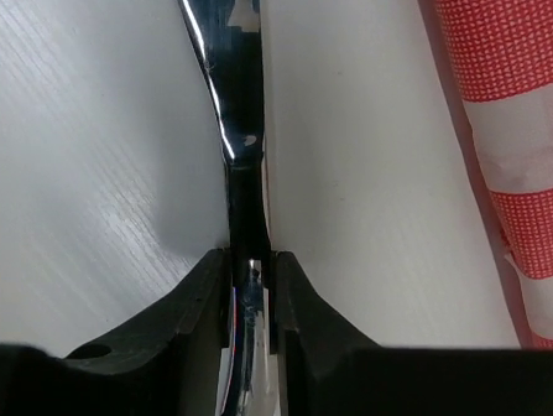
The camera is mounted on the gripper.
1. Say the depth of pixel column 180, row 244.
Roughly 145 millimeters.
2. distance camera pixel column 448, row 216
The camera is 150 millimeters from pixel column 448, row 216.
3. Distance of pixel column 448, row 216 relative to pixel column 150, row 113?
Around 93 millimeters.
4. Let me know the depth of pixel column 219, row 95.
About 121 millimeters.
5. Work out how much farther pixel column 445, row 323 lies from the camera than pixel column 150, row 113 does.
43 millimeters.
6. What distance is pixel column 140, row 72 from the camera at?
Depth: 122 millimeters.
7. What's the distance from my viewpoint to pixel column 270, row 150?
Depth: 135 millimeters.
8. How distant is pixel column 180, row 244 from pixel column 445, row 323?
They're about 96 millimeters apart.
